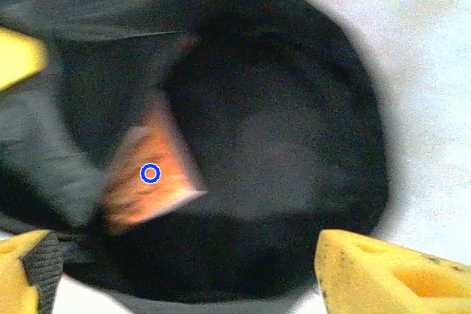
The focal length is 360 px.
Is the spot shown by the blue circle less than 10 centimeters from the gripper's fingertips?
No
